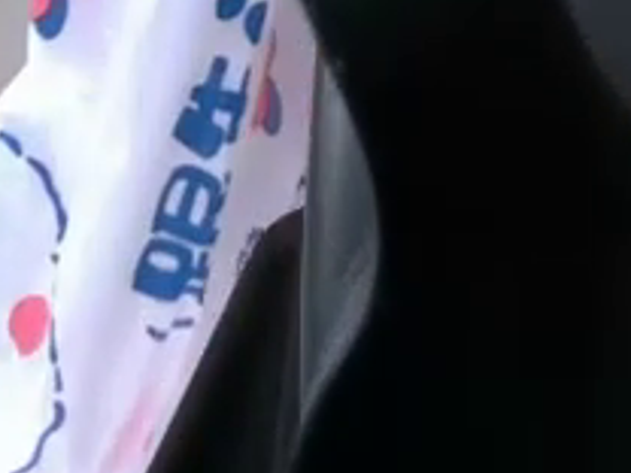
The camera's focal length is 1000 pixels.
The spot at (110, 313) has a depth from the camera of 8.7 in.
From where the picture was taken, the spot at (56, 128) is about 8.2 in away.
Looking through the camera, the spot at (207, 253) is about 9.0 in away.
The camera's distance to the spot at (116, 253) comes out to 8.5 in.
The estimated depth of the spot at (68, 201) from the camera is 8.3 in.
